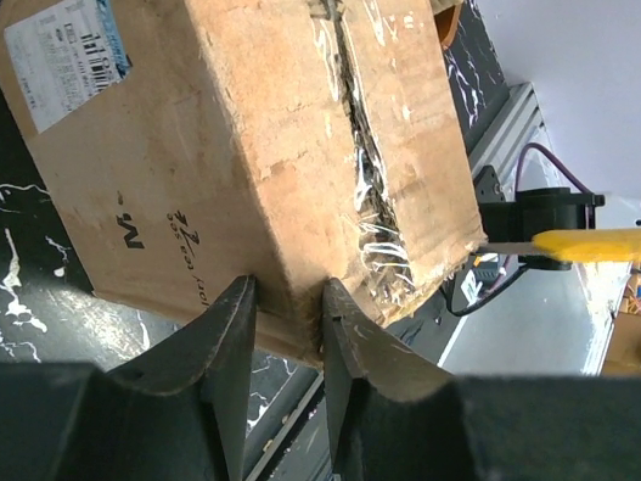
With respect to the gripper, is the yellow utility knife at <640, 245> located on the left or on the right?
Right

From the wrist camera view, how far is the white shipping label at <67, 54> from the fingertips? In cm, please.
Approximately 11.6cm

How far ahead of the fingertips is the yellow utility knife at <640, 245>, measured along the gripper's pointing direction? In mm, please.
Approximately 17mm

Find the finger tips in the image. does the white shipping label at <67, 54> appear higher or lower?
Higher

